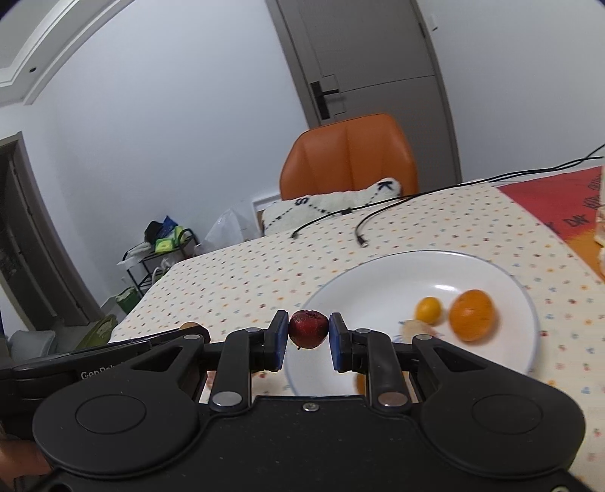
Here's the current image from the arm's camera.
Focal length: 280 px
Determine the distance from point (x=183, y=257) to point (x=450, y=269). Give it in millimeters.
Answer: 1889
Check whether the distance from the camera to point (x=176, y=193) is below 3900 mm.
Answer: yes
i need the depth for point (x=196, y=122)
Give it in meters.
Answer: 1.593
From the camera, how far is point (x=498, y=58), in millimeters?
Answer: 754
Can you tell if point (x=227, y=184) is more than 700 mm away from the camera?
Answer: yes
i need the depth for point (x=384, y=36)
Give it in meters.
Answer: 1.283
